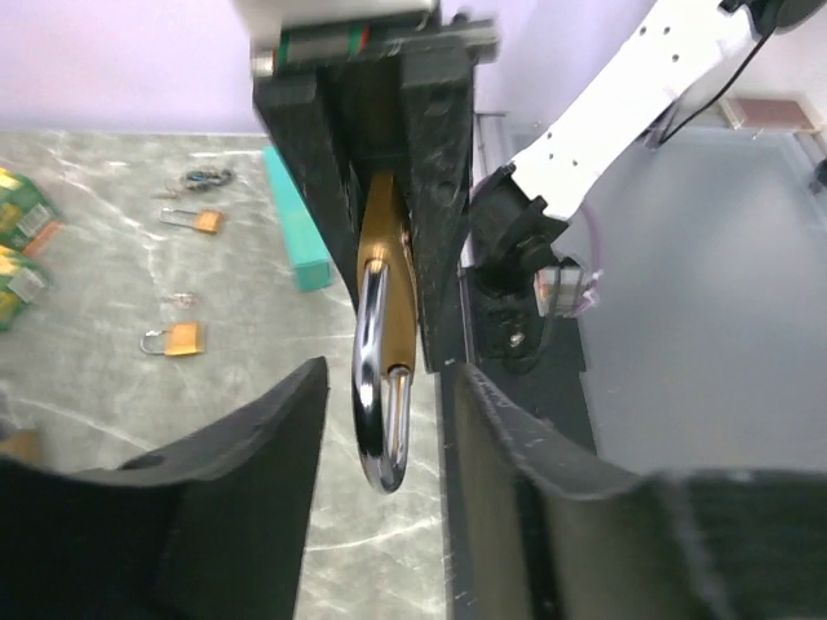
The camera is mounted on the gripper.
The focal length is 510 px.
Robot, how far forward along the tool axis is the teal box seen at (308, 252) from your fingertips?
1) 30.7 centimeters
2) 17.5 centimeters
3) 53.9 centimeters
1
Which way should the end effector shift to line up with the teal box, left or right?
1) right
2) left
2
